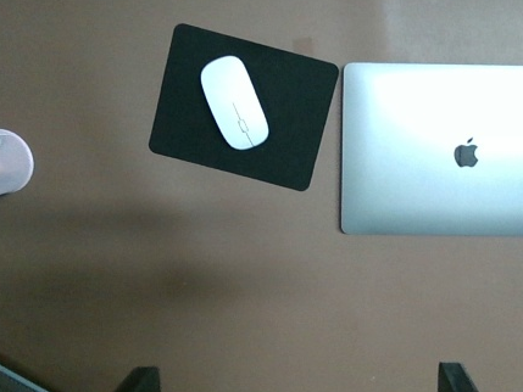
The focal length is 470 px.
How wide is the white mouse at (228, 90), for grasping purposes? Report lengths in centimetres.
Approximately 5.7 cm.
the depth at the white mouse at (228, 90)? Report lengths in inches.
Approximately 22.2 in.
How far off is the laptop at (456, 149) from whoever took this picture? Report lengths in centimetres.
Approximately 58.3 cm.
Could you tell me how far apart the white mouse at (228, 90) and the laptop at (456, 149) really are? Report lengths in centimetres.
Approximately 28.6 cm.
